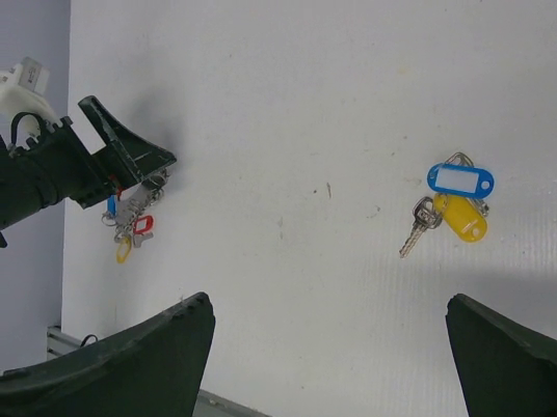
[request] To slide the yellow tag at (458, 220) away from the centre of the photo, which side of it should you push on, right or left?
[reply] left
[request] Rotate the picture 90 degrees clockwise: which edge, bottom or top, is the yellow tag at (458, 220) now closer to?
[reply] bottom
